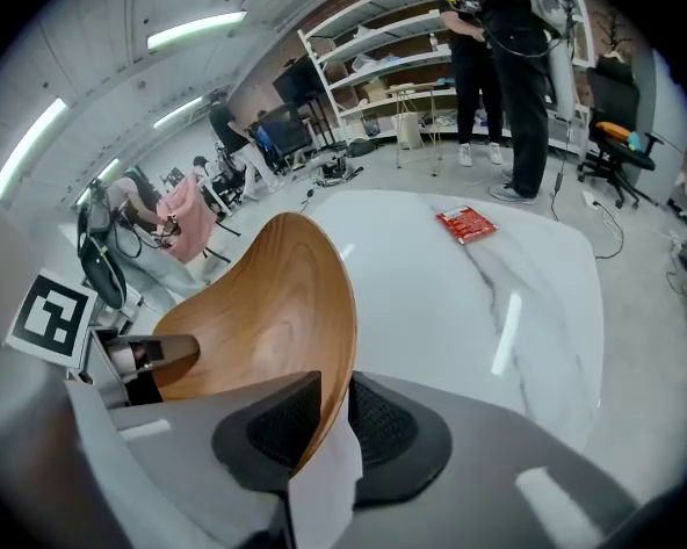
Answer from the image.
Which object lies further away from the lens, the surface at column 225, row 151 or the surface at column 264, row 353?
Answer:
The surface at column 225, row 151
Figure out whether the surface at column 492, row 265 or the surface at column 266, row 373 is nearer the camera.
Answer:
The surface at column 266, row 373
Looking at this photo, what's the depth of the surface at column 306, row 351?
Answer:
134mm
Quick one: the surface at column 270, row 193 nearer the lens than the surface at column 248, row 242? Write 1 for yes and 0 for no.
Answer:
0
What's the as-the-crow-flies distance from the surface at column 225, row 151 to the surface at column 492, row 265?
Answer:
3906mm
